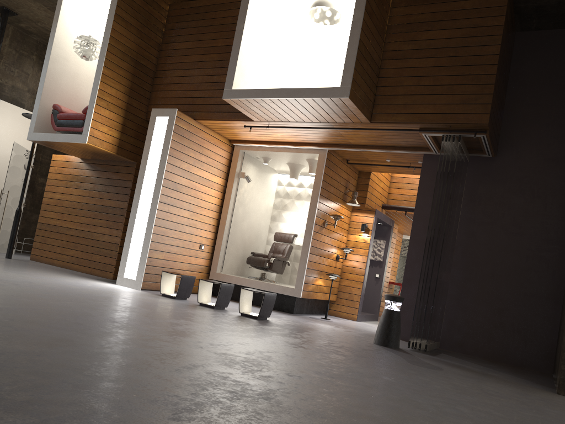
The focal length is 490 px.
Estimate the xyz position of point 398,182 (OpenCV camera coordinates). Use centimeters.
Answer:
(267, -125, 1129)

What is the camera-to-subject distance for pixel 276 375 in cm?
349

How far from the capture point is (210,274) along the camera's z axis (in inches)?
375

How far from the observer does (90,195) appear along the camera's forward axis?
31.5ft

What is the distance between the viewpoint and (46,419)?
191 centimetres

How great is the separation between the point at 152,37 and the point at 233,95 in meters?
3.08

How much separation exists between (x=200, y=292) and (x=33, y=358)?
183 inches

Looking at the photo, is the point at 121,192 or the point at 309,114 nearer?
the point at 309,114

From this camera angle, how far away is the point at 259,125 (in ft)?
26.9

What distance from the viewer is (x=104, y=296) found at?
6294 millimetres

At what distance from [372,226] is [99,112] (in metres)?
5.56

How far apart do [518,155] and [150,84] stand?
654cm

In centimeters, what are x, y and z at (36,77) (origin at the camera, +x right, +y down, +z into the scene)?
(-592, -382, 1176)

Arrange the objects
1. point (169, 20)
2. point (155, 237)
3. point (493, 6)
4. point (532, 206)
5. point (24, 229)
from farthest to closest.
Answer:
1. point (24, 229)
2. point (169, 20)
3. point (155, 237)
4. point (532, 206)
5. point (493, 6)

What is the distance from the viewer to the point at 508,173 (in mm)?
7430

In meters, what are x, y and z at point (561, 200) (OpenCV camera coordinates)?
(4.02, -0.52, 7.05)

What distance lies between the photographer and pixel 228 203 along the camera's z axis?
9.58 meters

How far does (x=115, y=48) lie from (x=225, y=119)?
2271mm

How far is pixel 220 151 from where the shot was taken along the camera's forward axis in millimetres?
9394

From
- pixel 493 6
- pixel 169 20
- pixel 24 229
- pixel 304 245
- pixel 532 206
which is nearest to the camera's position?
pixel 493 6

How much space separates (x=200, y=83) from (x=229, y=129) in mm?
952

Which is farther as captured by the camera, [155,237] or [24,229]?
[24,229]

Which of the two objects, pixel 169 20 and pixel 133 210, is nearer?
pixel 133 210
